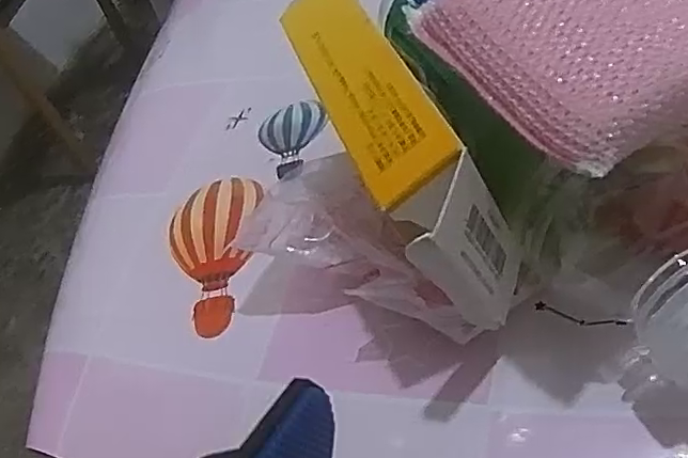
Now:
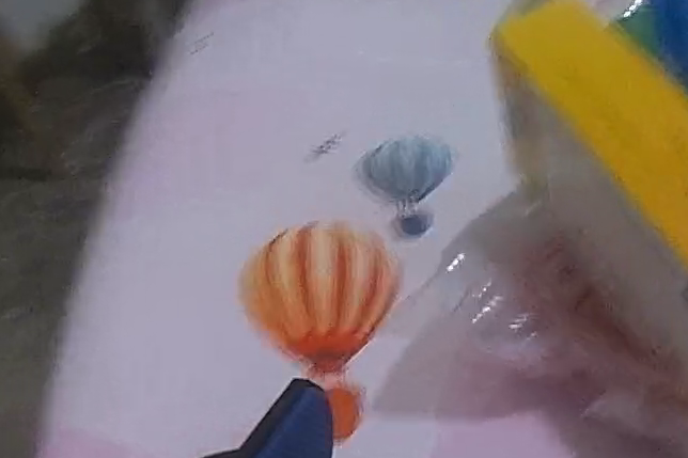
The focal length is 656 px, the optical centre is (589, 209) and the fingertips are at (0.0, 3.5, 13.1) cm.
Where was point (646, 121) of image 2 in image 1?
[351, 66]
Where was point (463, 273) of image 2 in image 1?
[290, 202]
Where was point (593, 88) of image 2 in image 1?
[326, 46]
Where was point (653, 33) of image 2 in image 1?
out of view
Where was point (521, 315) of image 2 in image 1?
[324, 229]
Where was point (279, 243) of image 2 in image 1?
[194, 200]
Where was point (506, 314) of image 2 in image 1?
[312, 229]
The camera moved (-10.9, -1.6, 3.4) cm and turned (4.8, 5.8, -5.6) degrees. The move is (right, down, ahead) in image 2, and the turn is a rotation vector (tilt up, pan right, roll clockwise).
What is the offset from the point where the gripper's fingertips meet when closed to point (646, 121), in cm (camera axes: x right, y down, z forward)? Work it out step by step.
Same point in image 1: (351, 66)
Lens distortion: large, but it mostly cancels out here
Corrected for the turn = (351, 66) rotated by (-4.8, -5.8, 5.6) degrees = (291, 92)
Shift in x = 291 - 646 = -355 px
Pixels from centre = 291 - 589 = -298 px
Depth = (focal length · move right - pixels from centre · move ahead) / shift = (656 · (-10.9) - (-298) · 3.4) / (-355) = (-7150.4 - (-1013.2)) / (-355) = -6137.2 / (-355) = 17.3 cm
Right of the camera = (x - centre x) · depth / focal length = (646 - 589) · 17.3 / 656 = 1.5 cm
Down from the camera = (y - centre y) · depth / focal length = (121 - 209) · 17.3 / 656 = -2.3 cm
From the fingertips = (right, down, depth) - fingertips = (1.5, -2.3, 17.3) - (0.0, 3.5, 13.1) = (1.5, -5.8, 4.2) cm
Between the fingers? no
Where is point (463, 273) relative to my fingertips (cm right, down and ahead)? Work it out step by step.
Same point in image 1: (290, 202)
Lens distortion: too large to triangulate
Estimated depth ≈ 23.8 cm
Right of the camera ≈ -4.7 cm
Down from the camera ≈ 2.4 cm
From the fingertips = (right, down, depth) - fingertips = (-4.7, 2.4, 23.8) - (0.0, 3.5, 13.1) = (-4.7, -1.1, 10.7) cm
Between the fingers? no
